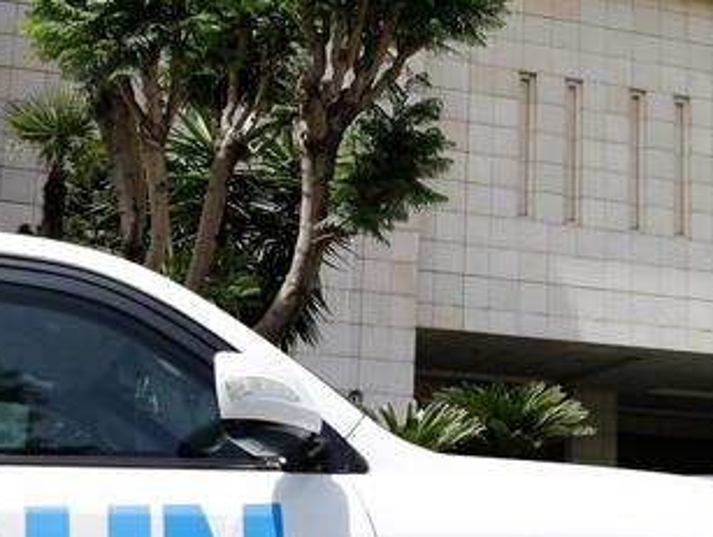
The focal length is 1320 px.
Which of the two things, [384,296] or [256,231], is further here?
[384,296]

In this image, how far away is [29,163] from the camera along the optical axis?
74.9 ft

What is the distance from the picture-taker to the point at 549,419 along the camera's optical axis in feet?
52.4

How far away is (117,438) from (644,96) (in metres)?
24.7

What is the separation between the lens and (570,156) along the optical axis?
26.0m

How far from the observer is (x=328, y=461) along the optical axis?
3163 mm

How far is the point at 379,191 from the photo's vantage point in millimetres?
14481

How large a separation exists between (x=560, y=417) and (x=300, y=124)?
5037mm

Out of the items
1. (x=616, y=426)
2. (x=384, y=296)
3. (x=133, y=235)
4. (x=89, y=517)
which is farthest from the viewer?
(x=616, y=426)

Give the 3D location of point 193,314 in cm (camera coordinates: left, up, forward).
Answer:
(40, -11, 327)

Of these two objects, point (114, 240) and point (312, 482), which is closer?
point (312, 482)

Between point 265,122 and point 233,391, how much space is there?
1388cm

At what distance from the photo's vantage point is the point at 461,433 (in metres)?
14.9

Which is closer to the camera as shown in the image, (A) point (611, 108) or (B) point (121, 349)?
(B) point (121, 349)

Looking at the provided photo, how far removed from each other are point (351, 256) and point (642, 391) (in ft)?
34.0

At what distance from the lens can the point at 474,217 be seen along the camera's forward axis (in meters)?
24.9

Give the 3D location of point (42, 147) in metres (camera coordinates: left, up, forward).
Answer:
(4.46, 1.72, 18.98)

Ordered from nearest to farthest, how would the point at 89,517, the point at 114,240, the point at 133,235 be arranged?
the point at 89,517
the point at 133,235
the point at 114,240

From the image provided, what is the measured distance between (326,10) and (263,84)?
1.04 meters

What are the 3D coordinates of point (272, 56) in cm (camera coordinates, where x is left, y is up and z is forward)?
(88, 224, 1400)

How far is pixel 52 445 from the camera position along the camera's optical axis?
3061 mm

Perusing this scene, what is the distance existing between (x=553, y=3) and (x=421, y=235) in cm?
576

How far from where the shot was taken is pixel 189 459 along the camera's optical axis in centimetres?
312
